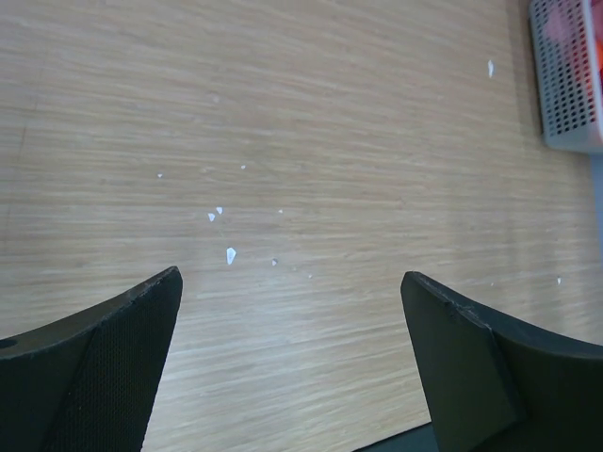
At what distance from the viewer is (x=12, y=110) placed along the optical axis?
0.284 meters

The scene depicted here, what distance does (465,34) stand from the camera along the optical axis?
579 millimetres

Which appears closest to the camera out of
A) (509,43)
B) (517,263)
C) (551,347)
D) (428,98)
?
(551,347)

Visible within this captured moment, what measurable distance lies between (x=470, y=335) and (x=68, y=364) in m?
0.090

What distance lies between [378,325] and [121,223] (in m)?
0.299

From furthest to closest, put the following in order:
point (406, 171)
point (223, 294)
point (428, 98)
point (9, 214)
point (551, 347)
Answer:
point (428, 98) > point (406, 171) > point (223, 294) > point (9, 214) > point (551, 347)

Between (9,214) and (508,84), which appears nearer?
(9,214)

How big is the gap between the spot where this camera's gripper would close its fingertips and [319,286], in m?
0.259

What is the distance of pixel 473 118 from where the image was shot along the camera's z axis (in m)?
0.566

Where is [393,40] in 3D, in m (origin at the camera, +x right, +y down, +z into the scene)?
(0.123, -0.255, 0.497)

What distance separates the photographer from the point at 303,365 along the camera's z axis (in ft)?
1.264

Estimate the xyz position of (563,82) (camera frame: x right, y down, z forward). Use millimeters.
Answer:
(433, -241, 605)

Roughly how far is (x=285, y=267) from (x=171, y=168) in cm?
14.8

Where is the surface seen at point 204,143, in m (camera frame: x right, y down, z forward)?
(-0.094, -0.082, 0.356)

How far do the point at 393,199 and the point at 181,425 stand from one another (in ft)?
1.111

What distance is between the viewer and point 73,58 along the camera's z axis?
0.308 metres

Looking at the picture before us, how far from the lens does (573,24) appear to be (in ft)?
1.920

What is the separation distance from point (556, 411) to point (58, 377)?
91 mm

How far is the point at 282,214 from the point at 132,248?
0.486 feet

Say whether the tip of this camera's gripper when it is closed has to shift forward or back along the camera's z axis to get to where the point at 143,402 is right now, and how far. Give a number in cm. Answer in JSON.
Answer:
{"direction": "back", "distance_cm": 3.8}

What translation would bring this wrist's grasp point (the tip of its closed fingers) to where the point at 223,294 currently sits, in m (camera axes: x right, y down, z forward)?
(-0.071, 0.045, 0.202)

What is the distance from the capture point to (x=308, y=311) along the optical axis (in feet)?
1.292

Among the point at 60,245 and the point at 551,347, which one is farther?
the point at 60,245

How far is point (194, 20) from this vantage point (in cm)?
36.4

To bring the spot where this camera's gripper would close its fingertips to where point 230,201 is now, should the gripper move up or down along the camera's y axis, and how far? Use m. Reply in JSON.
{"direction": "up", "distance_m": 0.044}

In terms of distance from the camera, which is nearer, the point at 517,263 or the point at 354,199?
the point at 354,199

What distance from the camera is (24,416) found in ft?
0.206
